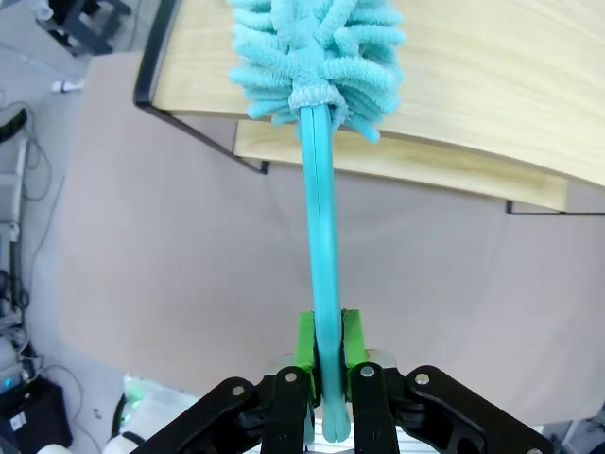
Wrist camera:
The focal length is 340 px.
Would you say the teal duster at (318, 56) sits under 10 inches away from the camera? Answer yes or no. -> Yes
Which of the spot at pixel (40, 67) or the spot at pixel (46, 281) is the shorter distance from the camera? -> The spot at pixel (40, 67)
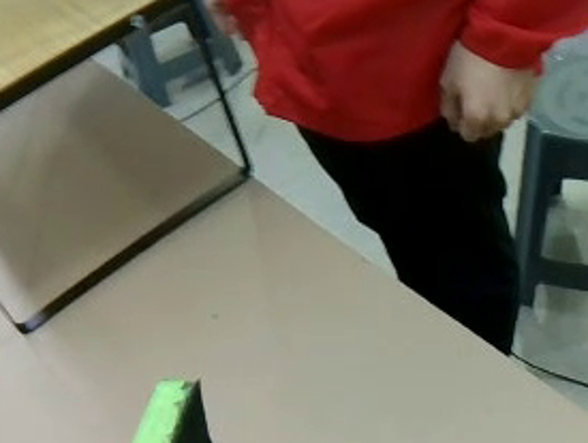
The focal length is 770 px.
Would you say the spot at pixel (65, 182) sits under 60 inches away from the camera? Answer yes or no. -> Yes
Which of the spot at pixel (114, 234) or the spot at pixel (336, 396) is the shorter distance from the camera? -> The spot at pixel (336, 396)
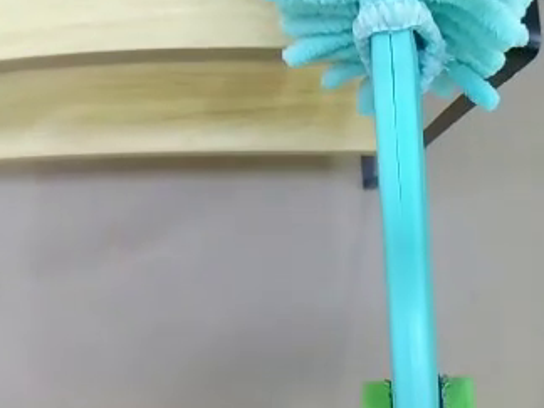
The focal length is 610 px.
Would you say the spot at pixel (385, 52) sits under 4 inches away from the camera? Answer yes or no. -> No
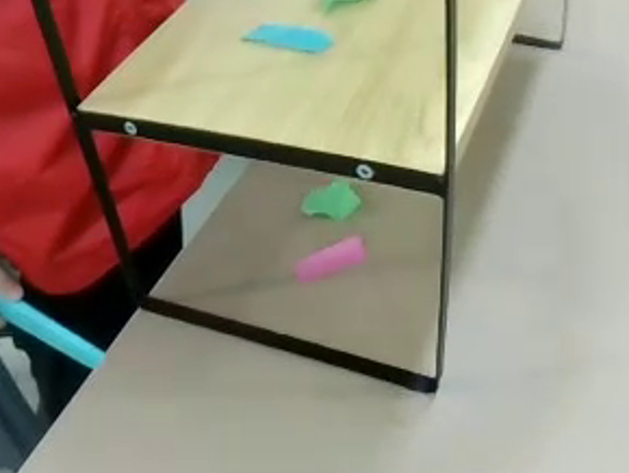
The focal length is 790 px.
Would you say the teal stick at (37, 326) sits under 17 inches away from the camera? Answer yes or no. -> No
